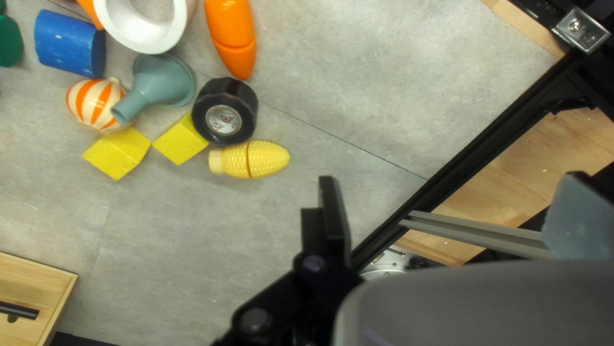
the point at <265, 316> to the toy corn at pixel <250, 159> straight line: 10.9 inches
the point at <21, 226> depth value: 19.2 inches
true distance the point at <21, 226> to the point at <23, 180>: 3.7 inches
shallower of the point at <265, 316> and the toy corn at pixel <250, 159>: the point at <265, 316>
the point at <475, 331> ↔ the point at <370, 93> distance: 11.8 inches
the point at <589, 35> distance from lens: 11.6 inches
